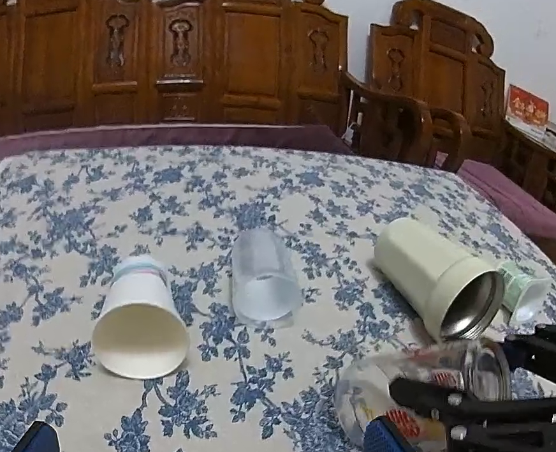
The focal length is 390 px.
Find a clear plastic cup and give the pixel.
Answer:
[264, 285]

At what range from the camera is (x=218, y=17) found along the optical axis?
4.079 feet

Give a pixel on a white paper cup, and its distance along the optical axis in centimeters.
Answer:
(140,322), 24.9 centimeters

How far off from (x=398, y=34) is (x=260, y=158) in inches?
42.72

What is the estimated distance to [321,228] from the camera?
517mm

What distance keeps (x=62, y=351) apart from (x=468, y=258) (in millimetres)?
367

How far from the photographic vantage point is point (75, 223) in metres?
0.441

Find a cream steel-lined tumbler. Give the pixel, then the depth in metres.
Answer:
(435,278), 0.337 metres

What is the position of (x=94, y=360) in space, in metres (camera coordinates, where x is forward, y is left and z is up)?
(0.268, 0.142, -0.102)

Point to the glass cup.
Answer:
(366, 397)

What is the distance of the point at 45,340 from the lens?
0.901ft

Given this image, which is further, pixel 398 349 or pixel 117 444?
pixel 398 349

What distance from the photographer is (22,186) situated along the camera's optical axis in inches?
20.56

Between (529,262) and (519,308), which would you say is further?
(529,262)

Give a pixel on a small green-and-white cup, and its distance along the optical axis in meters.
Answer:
(521, 291), 0.390 meters

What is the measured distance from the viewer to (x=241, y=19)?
1264 mm

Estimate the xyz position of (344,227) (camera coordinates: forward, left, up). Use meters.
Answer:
(0.529, -0.090, 0.000)

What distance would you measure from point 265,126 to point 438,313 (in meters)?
1.094

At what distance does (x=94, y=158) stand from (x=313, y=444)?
605mm

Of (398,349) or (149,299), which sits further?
(398,349)

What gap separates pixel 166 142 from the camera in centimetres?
109.9

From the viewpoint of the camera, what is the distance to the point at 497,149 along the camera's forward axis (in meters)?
1.598
